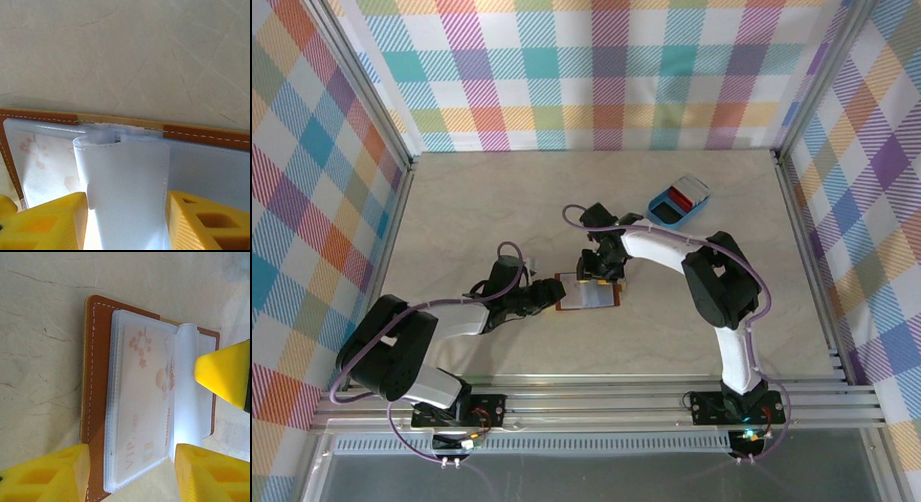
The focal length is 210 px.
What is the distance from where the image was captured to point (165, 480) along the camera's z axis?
0.540 ft

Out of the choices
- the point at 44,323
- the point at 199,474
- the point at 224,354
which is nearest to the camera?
the point at 199,474

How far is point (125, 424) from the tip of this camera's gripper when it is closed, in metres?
0.020

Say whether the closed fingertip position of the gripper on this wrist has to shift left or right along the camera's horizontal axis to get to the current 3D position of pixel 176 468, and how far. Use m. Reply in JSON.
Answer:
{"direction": "right", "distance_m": 0.020}

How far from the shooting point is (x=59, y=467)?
6.9cm

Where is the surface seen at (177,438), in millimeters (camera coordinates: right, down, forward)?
(40, 47, 153)

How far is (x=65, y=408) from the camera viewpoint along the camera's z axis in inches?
3.76

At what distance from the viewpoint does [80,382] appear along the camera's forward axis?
100 mm

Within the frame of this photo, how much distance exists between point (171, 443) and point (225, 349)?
0.078 metres

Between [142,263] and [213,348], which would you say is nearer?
[142,263]

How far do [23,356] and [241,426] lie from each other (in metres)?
0.337

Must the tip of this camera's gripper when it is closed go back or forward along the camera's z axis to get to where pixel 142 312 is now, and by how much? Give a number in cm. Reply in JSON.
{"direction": "forward", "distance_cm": 2.4}

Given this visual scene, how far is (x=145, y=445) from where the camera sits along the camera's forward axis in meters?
0.123

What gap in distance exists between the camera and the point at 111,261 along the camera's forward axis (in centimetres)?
10.7

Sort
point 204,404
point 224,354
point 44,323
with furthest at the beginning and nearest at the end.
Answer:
point 204,404 → point 224,354 → point 44,323

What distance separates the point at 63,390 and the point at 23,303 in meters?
0.039

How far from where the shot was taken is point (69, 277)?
91 millimetres

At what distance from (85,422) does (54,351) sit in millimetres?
35

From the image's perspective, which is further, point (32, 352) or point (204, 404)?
point (204, 404)

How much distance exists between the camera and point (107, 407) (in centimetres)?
10.2

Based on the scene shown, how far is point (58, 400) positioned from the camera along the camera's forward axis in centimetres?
9.2

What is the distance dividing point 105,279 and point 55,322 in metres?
0.037

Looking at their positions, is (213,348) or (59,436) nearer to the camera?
(59,436)

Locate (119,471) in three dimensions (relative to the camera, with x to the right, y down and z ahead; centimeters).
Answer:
(-0.3, 5.1, 11.0)

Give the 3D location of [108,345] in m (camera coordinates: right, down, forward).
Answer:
(-0.008, -0.015, 0.098)

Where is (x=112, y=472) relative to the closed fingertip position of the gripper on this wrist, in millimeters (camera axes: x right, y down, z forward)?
(-10, 14, 14)
